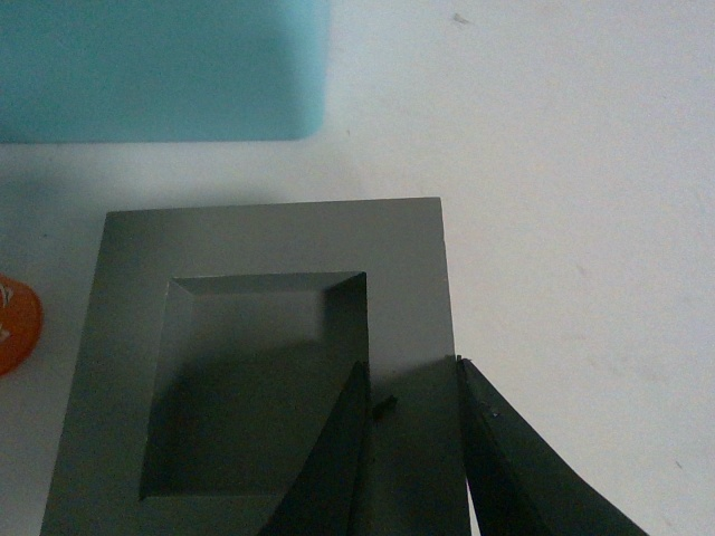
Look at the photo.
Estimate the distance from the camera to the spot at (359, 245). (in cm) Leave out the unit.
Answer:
10.5
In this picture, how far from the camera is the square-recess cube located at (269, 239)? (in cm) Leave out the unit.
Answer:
10.7
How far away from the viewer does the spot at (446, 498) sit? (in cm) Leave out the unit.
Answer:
8.5
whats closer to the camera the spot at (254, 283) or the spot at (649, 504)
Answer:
spot at (254, 283)
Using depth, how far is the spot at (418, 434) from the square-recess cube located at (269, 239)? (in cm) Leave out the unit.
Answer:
5.5
